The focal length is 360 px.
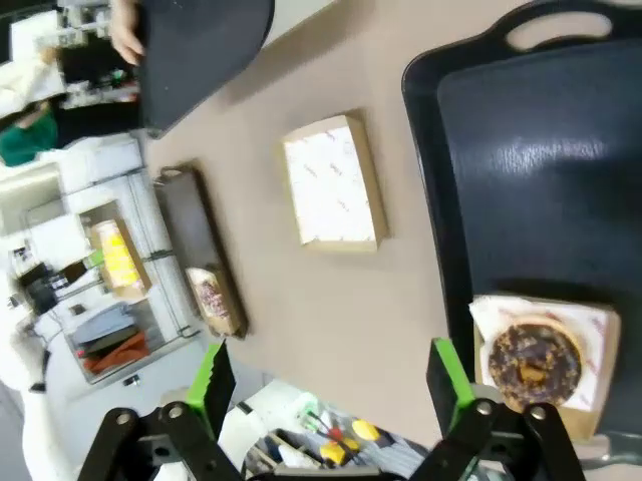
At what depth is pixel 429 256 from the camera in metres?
0.360

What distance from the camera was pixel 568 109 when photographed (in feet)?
0.700

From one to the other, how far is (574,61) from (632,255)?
0.498 feet

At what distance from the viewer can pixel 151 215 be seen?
390.8 centimetres

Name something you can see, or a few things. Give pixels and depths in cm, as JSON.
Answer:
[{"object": "box", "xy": [331, 182], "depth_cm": 41.9}]

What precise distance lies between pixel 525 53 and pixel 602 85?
0.214 ft

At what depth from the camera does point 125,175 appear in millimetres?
3668

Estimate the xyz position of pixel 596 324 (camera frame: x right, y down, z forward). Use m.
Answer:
(0.209, 0.058, 0.223)

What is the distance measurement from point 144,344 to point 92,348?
0.606m

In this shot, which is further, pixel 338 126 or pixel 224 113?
pixel 224 113

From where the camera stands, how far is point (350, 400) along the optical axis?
1.873 ft

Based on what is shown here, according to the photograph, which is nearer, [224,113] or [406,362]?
[406,362]

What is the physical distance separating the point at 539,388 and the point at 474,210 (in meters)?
0.170

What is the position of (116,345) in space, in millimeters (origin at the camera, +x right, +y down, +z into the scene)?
(-2243, 1034, 3373)

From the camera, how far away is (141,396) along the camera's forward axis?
369.2 centimetres

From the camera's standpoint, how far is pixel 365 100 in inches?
13.54

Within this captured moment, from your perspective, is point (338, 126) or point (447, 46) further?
point (338, 126)

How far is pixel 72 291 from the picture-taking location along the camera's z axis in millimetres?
3289
